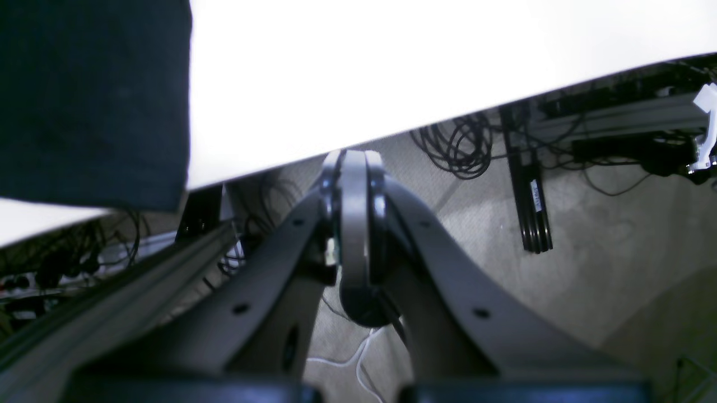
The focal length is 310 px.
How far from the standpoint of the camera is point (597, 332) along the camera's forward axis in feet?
3.712

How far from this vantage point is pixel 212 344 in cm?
5.0

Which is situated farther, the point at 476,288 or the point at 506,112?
the point at 506,112

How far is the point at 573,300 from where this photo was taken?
3.585 feet

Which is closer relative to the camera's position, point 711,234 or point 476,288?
point 476,288

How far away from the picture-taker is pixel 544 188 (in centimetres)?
102.1

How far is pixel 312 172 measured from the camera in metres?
0.867

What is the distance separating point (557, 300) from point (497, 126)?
651 mm

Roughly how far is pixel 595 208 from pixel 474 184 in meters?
0.488

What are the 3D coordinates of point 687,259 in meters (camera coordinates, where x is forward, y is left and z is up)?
(1.196, -1.304, -0.230)

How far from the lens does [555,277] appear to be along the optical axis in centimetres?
106.6

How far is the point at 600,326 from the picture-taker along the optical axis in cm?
113.0

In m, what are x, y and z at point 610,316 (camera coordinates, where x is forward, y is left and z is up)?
(1.137, -0.942, -0.429)

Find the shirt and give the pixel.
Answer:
(91,102)

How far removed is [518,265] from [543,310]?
202 millimetres

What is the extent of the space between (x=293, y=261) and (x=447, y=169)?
924mm

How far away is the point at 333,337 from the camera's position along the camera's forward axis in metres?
0.924
